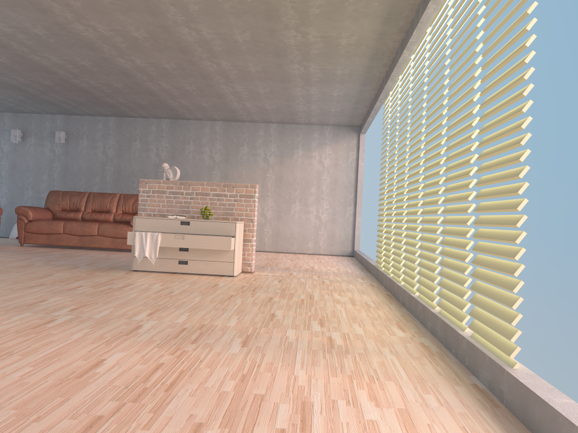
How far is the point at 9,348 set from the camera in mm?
2364

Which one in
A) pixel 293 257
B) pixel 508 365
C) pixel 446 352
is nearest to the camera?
pixel 508 365

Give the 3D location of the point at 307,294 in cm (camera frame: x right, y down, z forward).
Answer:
(17, 70, 454)

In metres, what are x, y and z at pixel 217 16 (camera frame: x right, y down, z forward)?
(-0.65, -1.81, 4.53)

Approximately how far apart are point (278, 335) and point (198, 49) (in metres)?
3.71

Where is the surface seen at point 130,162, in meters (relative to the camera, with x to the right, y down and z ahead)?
(-3.09, -1.05, 9.73)

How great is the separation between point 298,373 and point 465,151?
1.46 m

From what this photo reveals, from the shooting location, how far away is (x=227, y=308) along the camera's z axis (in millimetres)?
3635

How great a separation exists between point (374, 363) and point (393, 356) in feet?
0.65

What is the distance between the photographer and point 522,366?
6.55 feet

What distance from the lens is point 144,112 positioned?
30.0 ft

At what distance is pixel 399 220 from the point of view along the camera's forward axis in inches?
187

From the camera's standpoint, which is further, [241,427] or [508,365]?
[508,365]

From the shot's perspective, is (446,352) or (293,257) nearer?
(446,352)

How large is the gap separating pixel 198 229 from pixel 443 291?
3117mm

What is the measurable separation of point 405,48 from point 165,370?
12.4ft

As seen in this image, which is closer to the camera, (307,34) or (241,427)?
(241,427)

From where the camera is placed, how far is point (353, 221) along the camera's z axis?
31.1 ft

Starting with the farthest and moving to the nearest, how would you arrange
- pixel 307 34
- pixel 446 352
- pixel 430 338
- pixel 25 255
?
pixel 25 255 → pixel 307 34 → pixel 430 338 → pixel 446 352

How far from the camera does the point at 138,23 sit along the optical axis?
479 centimetres

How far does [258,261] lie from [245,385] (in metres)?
5.48

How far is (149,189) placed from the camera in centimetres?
599

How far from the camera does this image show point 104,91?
300 inches
